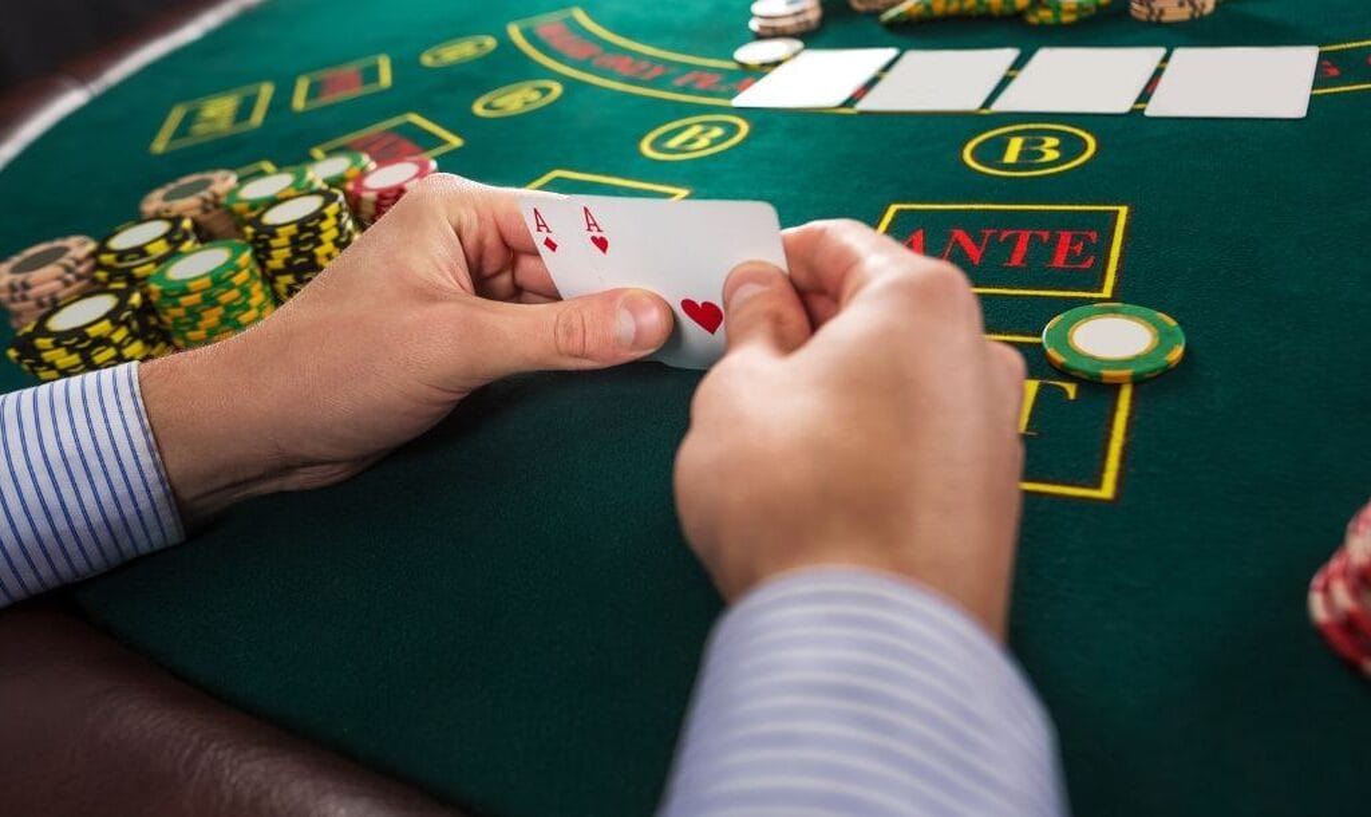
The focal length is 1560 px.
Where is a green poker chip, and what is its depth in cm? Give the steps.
Location: (1114, 343)
Edge pixels: (1042, 340), (1185, 344)
Size in pixels = √((1185 − 1042)² + (344 − 340)²) = 143 px
True size ≈ 4.0 cm
Distance = focal length × true size ÷ size in pixels = 1560 × 4.0 ÷ 143 = 43.6 cm
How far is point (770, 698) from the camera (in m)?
0.309
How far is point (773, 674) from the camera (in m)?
0.311
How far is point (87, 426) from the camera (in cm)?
45.1
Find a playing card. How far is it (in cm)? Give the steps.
Location: (679, 259)
Edge pixels: (572, 198), (783, 268)
Size in pixels = √((783 − 572)² + (268 − 198)²) = 222 px
True size ≈ 6.2 cm
Distance = focal length × true size ÷ size in pixels = 1560 × 6.2 ÷ 222 = 43.6 cm
